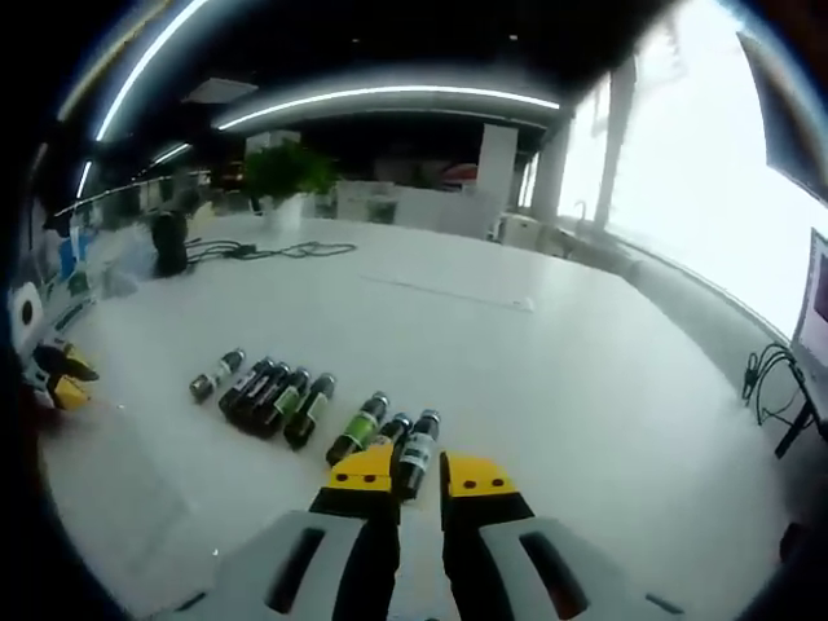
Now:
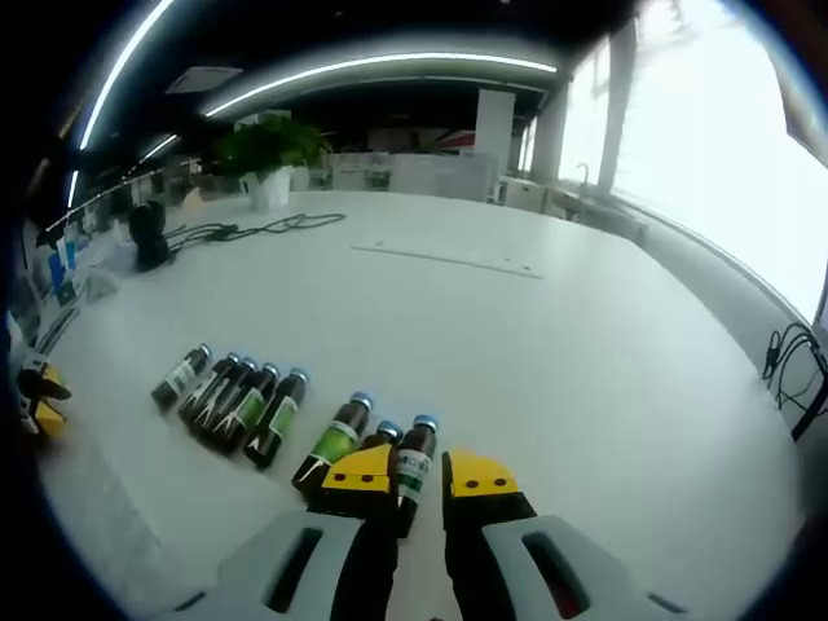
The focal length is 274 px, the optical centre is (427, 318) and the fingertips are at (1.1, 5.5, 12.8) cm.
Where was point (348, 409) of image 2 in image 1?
[371, 403]
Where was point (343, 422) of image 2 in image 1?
[367, 412]
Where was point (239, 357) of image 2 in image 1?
[274, 361]
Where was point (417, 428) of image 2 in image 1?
[424, 419]
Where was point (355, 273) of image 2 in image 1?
[368, 300]
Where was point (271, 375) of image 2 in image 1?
[304, 377]
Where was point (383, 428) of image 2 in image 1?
[398, 418]
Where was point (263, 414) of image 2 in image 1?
[301, 405]
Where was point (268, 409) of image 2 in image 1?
[305, 401]
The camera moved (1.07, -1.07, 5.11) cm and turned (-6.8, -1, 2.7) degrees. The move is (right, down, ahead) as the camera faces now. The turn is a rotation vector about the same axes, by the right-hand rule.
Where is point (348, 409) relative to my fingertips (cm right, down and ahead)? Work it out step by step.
In image 1: (371, 403)
Lens distortion: small
With the camera's turn undone = (371, 403) rotated by (6.8, 1, -2.7) degrees = (381, 371)
Shift in y = 371 - 409 = -38 px
Pixels from centre = 371 - 318 = 53 px
Depth = (focal length · move down - pixels from centre · move ahead) / shift = (274 · (-1.07) - 53 · 5.11) / (-38) = (-293.18 - 270.83) / (-38) = -564.01 / (-38) = 14.8 cm
Right of the camera ≈ -4.6 cm
Down from the camera ≈ 5.3 cm
Offset = (right, down, depth) - fingertips = (-4.6, 5.3, 14.8) - (1.1, 5.5, 12.8) = (-5.7, -0.2, 2.0) cm
Between the fingers? no
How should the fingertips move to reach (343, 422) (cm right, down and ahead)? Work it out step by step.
In image 1: (367, 412)
Lens distortion: small
With the camera's turn undone = (367, 412) rotated by (6.8, 1, -2.7) degrees = (377, 379)
Shift in y = 379 - 422 = -43 px
Pixels from centre = 379 - 318 = 61 px
Depth = (focal length · move down - pixels from centre · move ahead) / shift = (274 · (-1.07) - 61 · 5.11) / (-43) = (-293.18 - 311.71) / (-43) = -604.89 / (-43) = 14.1 cm
Right of the camera ≈ -4.7 cm
Down from the camera ≈ 5.9 cm
Offset = (right, down, depth) - fingertips = (-4.7, 5.9, 14.1) - (1.1, 5.5, 12.8) = (-5.8, 0.4, 1.3) cm
Between the fingers? no
